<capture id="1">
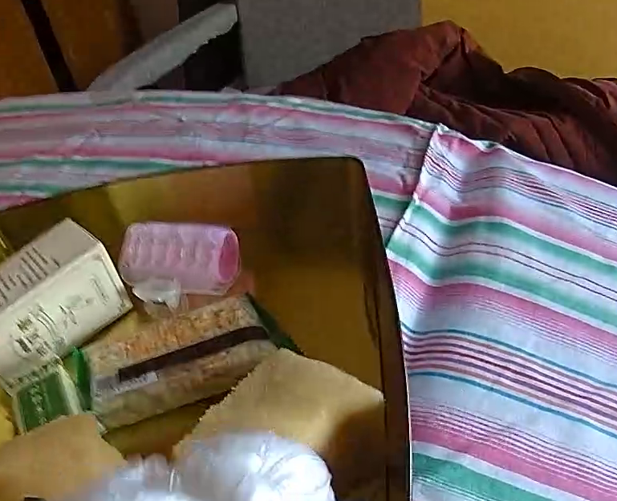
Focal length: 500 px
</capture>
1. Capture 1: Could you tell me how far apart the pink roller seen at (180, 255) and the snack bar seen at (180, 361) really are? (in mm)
around 72 millimetres
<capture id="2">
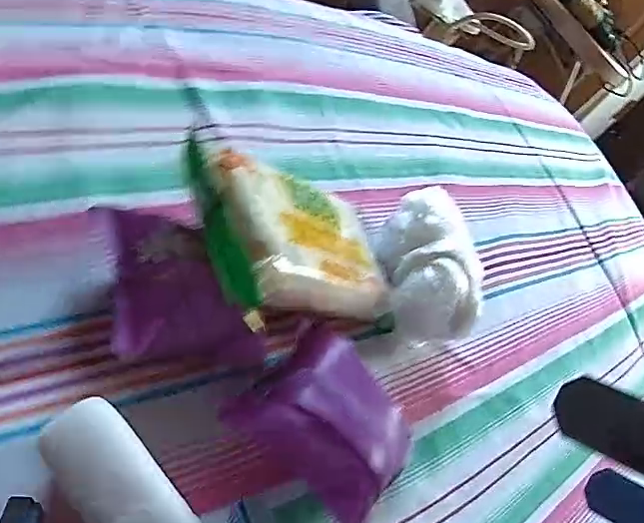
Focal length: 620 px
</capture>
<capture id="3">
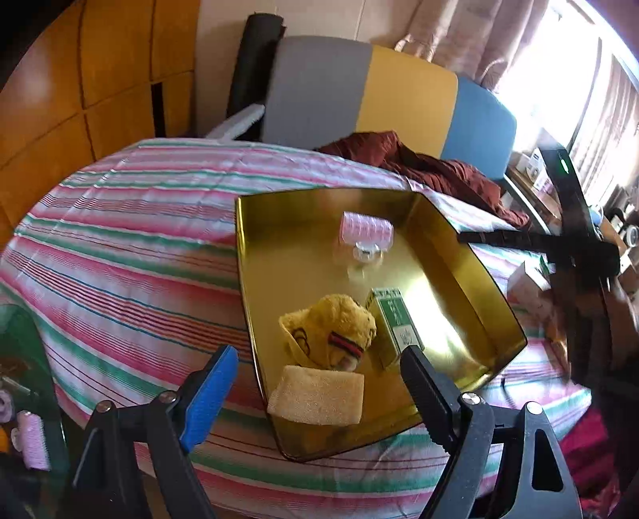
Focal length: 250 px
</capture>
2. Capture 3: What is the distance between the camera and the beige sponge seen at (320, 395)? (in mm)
around 131 millimetres
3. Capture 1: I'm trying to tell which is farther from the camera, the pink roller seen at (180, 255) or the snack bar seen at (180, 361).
the pink roller
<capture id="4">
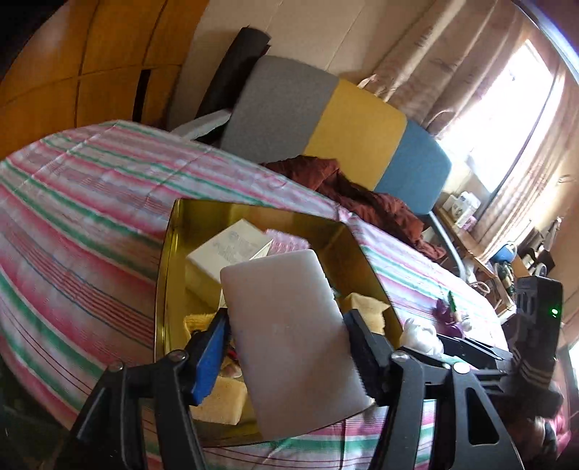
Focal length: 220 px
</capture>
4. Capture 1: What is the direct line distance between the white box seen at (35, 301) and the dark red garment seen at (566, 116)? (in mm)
around 515 millimetres
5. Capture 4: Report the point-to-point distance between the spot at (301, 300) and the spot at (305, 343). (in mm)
around 23 millimetres
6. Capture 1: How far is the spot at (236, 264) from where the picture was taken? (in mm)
around 296 millimetres
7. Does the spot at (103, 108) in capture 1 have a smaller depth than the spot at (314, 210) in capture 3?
nope
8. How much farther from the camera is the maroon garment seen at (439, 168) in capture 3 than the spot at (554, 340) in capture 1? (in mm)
304 millimetres
